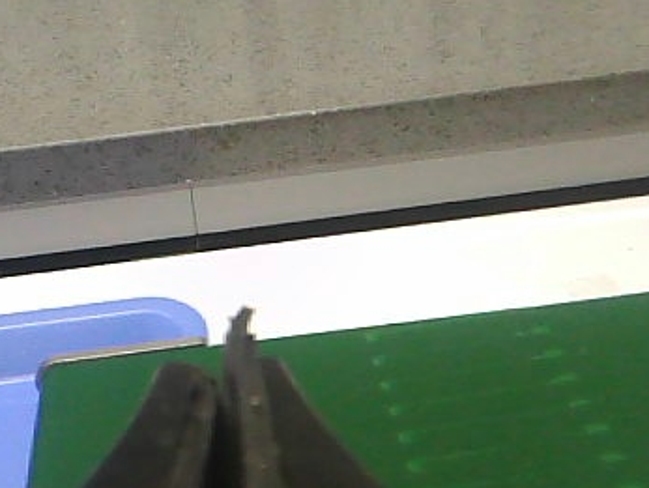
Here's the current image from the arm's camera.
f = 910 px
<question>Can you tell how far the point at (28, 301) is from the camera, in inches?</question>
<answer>Roughly 22.4 inches.</answer>
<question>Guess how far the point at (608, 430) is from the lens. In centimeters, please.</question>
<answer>Roughly 37.8 centimeters.</answer>
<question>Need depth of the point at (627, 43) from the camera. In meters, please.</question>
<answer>Roughly 0.606 meters.</answer>
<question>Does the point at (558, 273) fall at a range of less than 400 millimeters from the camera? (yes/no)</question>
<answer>No.</answer>
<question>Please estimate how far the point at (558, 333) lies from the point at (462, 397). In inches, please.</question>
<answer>Roughly 2.3 inches.</answer>
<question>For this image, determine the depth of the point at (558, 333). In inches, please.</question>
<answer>Roughly 16.7 inches.</answer>
